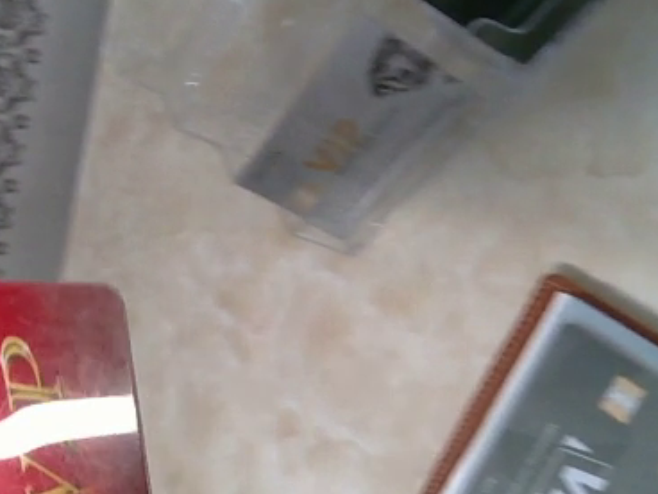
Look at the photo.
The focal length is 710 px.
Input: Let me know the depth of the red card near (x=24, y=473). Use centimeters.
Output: Depth: 10.2 cm.
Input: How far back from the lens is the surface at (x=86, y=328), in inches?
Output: 3.7 in.
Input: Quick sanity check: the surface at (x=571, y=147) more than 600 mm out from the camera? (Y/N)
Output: N
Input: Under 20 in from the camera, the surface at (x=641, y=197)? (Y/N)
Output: Y
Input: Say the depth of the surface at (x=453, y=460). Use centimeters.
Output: The surface at (x=453, y=460) sits about 24.0 cm away.
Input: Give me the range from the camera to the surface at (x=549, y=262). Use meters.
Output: 0.236 m from the camera.
